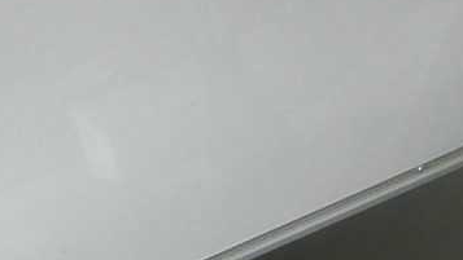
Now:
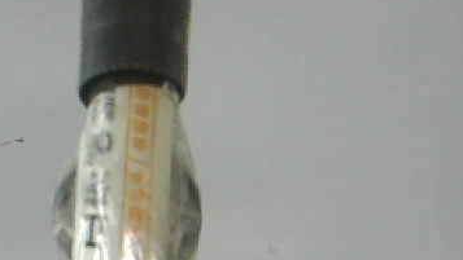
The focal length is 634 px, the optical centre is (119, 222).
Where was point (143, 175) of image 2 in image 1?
out of view
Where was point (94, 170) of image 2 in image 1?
out of view
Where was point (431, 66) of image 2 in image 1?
out of view
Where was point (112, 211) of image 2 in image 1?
out of view
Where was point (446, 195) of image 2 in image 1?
out of view
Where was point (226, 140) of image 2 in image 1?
out of view
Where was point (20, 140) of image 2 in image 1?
out of view
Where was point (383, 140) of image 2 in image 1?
out of view
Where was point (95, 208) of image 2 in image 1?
out of view
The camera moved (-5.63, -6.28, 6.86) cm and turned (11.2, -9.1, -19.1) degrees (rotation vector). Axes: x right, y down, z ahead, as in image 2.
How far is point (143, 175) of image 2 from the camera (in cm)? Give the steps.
Same point in image 1: out of view, so can't triangulate
Estimated depth ≈ 11.3 cm
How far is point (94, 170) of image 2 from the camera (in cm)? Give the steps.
Same point in image 1: out of view, so can't triangulate
Estimated depth ≈ 11.4 cm
